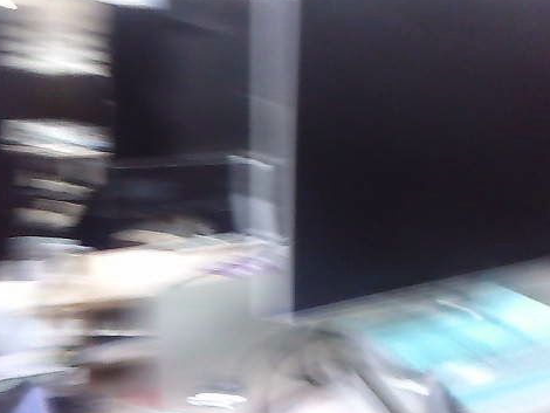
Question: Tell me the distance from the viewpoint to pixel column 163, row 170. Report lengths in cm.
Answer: The depth is 79.5 centimeters.

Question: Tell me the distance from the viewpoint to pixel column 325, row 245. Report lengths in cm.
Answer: The depth is 49.3 centimeters.

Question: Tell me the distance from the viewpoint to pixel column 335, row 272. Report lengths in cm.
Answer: The depth is 50.4 centimeters.

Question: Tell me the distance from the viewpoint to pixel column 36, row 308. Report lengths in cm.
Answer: The depth is 78.8 centimeters.

